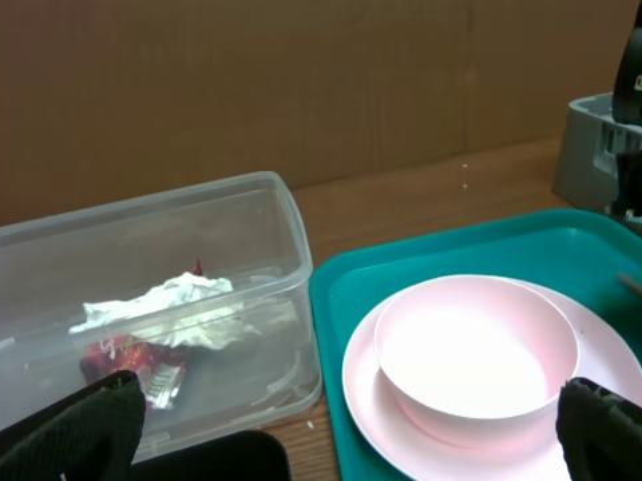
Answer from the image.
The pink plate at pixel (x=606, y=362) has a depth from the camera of 26.5 cm.
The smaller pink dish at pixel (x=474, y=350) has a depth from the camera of 30.0 cm.
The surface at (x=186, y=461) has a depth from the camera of 23.2 cm.
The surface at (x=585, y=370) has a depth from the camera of 26.7 cm.
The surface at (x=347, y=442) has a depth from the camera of 26.0 cm.
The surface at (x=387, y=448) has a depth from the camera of 24.7 cm.
